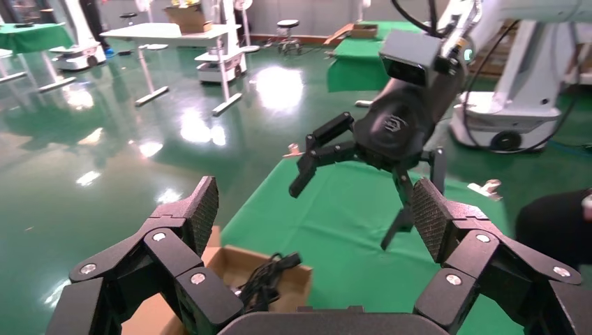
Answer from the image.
In the real scene, the point at (360,279) and the point at (479,129) are separated by 1.9 m, point to point.
